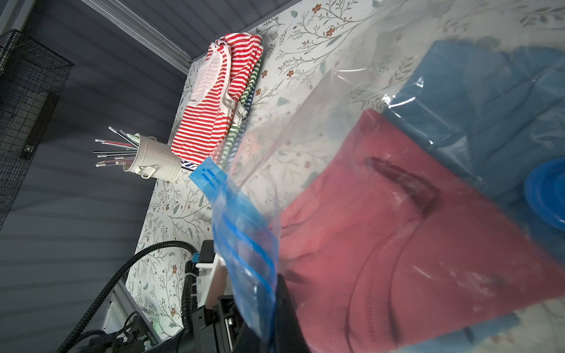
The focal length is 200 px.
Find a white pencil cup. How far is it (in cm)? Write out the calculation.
Pixel: (156, 162)
Opposite edges: (148, 178), (162, 143)
Apparent span = √((162 − 148)² + (178 − 143)²) = 38 px
True span ≈ 8.9 cm
Depth = focal length × true span ÷ apparent span = 200 × 8.9 ÷ 38 = 46.8 cm
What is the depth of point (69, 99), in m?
0.519
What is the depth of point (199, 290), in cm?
23.5
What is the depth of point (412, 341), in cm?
15.9
